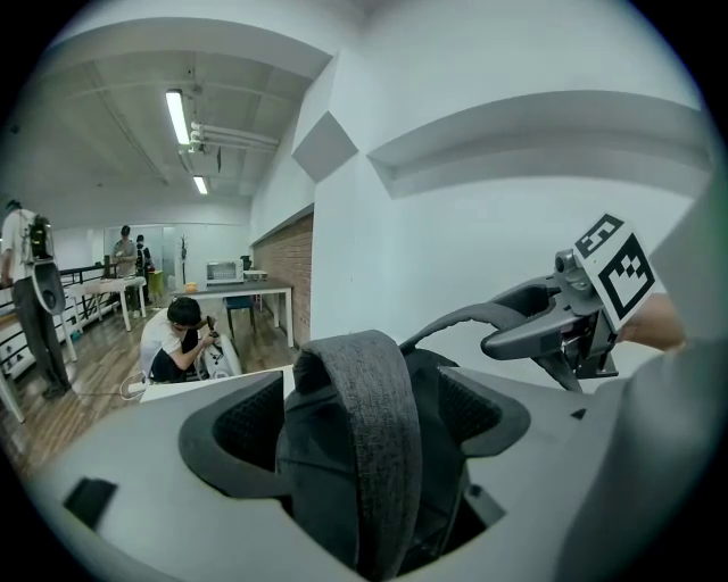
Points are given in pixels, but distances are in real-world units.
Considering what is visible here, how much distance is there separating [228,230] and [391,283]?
599.5cm

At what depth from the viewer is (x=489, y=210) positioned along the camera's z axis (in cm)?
43.8

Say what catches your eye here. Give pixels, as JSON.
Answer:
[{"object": "shoulder strap", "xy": [371, 392]}]

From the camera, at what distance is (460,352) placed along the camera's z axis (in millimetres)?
539

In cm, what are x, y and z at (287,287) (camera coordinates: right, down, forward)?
(-87.8, -2.1, 186.5)

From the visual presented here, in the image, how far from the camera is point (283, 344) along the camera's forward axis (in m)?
2.08

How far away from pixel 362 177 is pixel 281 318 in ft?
7.77

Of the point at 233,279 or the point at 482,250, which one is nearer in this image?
the point at 482,250

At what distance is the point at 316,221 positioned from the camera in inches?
35.17

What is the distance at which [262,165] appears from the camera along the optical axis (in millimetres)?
3112

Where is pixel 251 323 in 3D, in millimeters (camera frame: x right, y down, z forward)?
(-1756, 542, 2394)

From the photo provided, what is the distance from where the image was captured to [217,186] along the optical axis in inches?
147.81

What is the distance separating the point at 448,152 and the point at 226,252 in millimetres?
6154

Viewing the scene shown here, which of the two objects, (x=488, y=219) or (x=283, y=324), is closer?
(x=488, y=219)

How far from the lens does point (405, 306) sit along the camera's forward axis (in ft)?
2.35

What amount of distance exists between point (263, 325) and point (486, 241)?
3078 millimetres

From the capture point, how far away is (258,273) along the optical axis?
3.32m

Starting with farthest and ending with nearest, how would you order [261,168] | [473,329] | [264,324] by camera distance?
1. [261,168]
2. [264,324]
3. [473,329]
